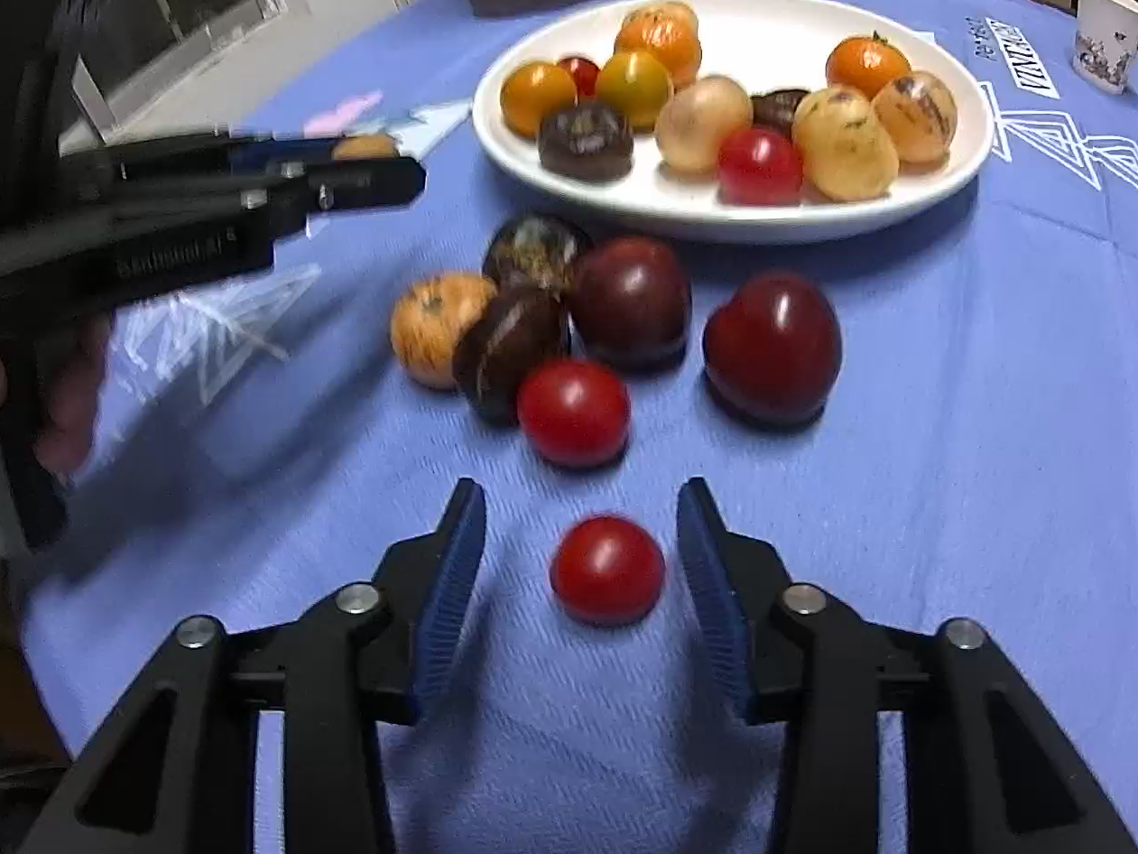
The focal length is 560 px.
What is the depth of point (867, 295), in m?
0.18
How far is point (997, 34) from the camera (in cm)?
31.0
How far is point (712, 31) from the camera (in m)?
0.31
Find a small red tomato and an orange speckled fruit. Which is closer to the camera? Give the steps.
Small red tomato: pixel (608, 571), depth ≈ 11.9 cm
Orange speckled fruit: pixel (435, 328), depth ≈ 17.2 cm
Comparison: 11.9 < 17.2
Closer: small red tomato
